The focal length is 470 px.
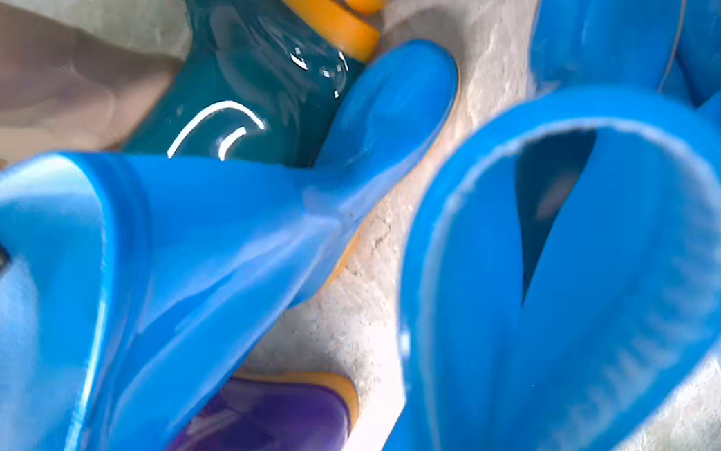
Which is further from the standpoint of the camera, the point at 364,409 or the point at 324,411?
the point at 364,409

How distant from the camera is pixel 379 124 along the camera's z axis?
37.7 cm

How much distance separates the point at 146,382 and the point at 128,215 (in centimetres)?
8.5

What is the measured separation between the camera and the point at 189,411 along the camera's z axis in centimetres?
28.8

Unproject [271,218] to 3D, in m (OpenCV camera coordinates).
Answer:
(-0.042, -0.005, 0.260)

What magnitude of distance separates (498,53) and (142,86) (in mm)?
311

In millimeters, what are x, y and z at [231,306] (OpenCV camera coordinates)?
(-62, 36, 273)

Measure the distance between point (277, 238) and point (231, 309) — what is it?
1.57 inches

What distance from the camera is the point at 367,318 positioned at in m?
0.46

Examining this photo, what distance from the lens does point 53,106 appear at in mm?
422

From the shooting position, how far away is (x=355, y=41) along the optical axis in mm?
399

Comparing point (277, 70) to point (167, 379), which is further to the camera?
point (277, 70)

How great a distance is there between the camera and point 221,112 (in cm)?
42.3

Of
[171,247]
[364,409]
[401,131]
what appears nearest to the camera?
[171,247]

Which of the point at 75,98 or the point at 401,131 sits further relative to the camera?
the point at 75,98

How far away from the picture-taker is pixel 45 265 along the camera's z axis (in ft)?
0.75

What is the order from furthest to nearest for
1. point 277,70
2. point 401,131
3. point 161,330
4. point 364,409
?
point 364,409
point 277,70
point 401,131
point 161,330

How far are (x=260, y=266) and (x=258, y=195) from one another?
0.128ft

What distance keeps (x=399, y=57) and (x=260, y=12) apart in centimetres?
12.1

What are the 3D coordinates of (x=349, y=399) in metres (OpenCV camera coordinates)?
(-0.003, 0.140, 0.455)

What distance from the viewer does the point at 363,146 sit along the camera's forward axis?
14.89 inches

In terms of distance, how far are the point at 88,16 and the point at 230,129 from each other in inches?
10.01

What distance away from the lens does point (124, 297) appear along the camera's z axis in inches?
8.01
